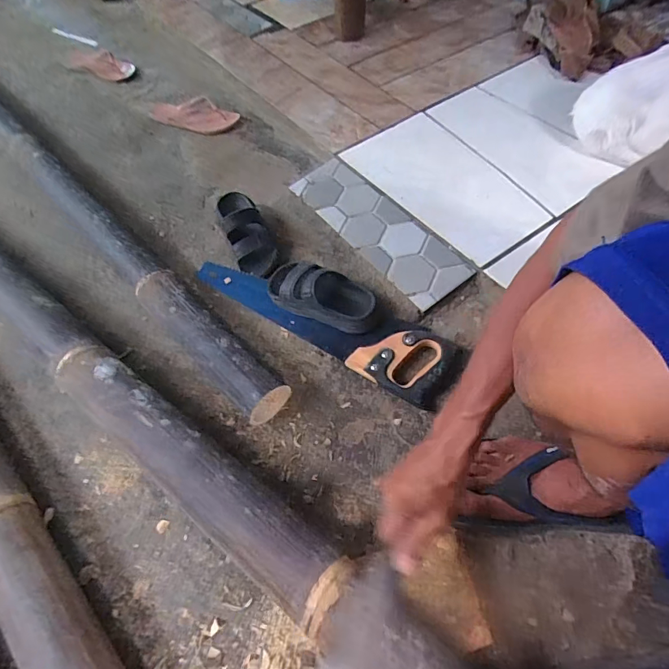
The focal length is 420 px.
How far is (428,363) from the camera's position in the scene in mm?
632

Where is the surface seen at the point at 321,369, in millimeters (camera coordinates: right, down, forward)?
(-21, 55, 668)

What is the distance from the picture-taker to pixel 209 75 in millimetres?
1087

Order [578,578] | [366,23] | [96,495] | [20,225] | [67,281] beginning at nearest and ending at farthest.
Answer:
[578,578], [96,495], [67,281], [20,225], [366,23]

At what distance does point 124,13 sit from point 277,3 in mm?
501

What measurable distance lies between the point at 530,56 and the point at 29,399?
1.266 m

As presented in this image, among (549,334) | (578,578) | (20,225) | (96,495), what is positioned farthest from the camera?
(20,225)

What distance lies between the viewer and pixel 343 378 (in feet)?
2.162

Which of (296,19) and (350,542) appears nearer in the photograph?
(350,542)

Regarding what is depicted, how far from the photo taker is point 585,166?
0.784m

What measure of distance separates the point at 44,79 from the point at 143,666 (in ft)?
4.423

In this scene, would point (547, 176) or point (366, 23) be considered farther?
point (366, 23)

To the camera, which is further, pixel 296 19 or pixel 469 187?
pixel 296 19

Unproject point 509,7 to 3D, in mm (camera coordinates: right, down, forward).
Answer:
(482, -899, 1157)

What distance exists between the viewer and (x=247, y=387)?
0.577m

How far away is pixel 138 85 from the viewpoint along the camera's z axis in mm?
1103

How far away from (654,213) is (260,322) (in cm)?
56.9

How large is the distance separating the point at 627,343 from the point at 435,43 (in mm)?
1171

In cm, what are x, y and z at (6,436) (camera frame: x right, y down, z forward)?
(-49.1, 15.3, 63.0)

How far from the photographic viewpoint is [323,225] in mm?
787

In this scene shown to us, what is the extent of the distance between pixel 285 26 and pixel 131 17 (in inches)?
19.93

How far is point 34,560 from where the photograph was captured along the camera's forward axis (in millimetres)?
482

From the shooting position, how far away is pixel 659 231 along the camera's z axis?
20.1 cm
